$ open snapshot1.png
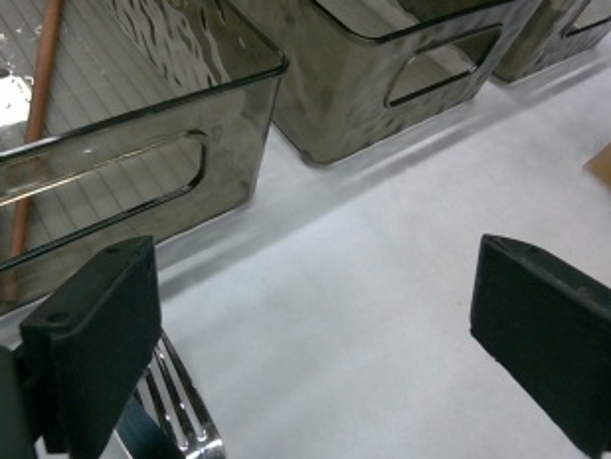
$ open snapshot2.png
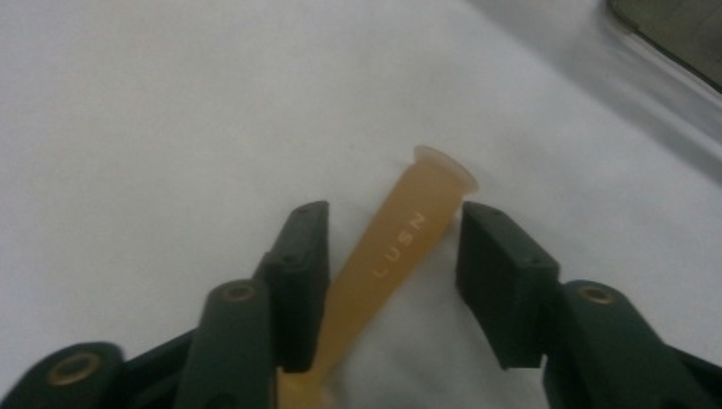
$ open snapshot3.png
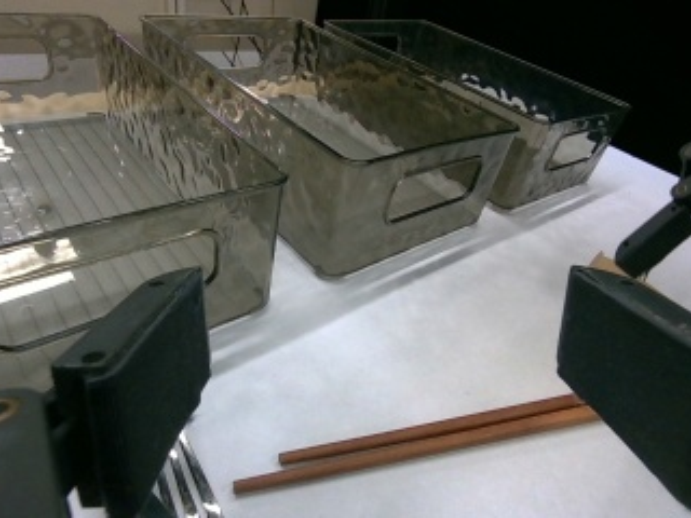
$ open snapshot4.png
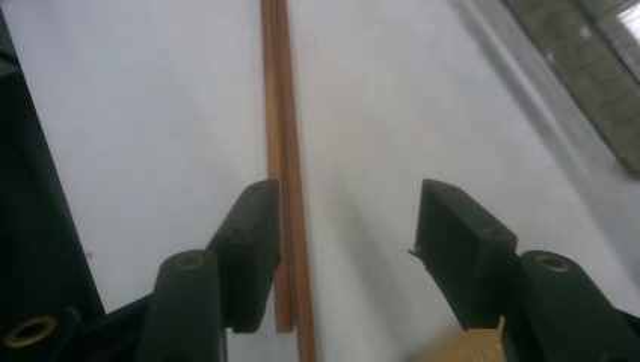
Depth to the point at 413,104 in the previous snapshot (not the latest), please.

Somewhere near 369 mm.

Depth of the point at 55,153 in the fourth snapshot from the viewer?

Estimated at 162 mm.

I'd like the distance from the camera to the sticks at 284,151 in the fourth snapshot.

Maybe 159 mm.

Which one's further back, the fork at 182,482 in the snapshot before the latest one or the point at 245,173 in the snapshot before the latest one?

The point at 245,173 in the snapshot before the latest one is further.

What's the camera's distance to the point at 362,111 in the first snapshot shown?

Estimated at 208 mm.

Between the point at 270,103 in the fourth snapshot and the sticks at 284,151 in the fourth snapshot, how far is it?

About 25 mm, straight-line.

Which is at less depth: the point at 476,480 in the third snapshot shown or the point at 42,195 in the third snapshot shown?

the point at 476,480 in the third snapshot shown

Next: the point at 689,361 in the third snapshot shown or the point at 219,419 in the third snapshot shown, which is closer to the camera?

Going with the point at 689,361 in the third snapshot shown.

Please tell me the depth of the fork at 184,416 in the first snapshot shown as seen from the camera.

It's roughly 146 mm from the lens.

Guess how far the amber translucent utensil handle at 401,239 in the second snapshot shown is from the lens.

The depth is 107 mm.

